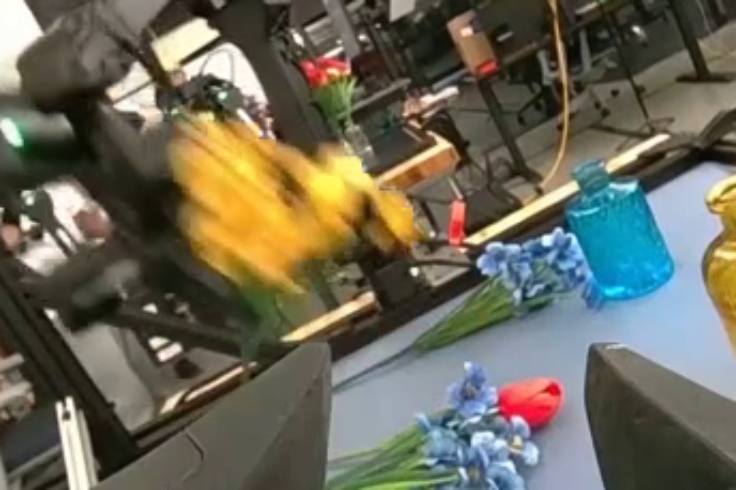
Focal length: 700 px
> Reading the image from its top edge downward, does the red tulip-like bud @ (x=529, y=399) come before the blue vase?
No
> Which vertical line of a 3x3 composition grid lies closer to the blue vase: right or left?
Right
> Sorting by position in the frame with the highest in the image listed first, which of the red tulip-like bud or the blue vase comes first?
The blue vase
